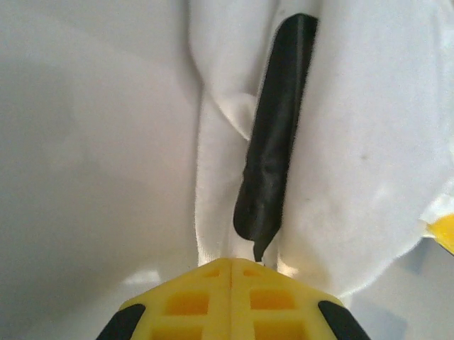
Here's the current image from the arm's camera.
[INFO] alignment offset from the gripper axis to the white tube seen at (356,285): Not in view
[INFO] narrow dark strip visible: Yes
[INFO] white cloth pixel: (355,156)
